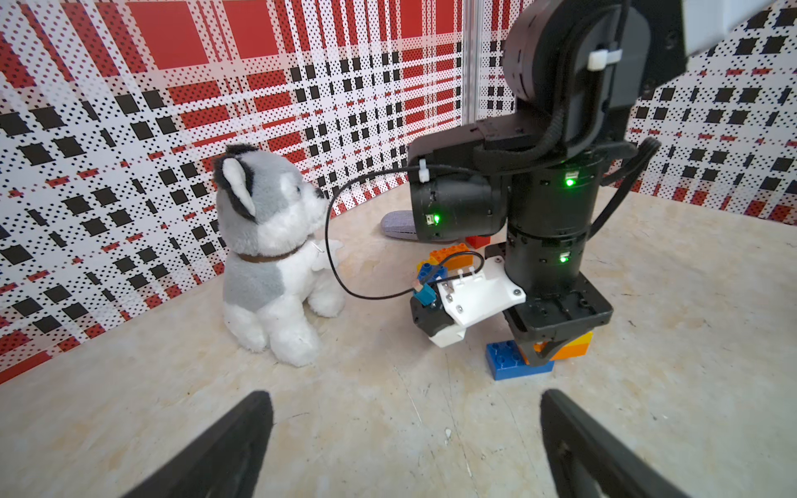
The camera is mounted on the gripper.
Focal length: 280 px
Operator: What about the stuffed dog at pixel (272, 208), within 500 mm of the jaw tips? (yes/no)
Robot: yes
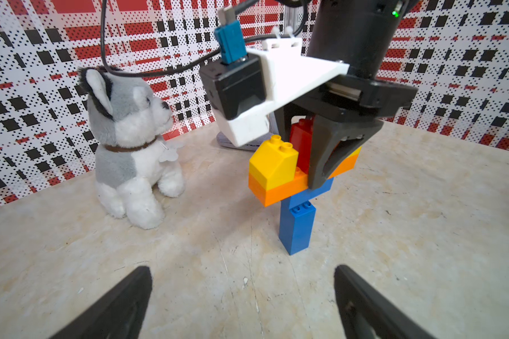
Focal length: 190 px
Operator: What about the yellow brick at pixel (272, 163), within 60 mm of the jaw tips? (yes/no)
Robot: no
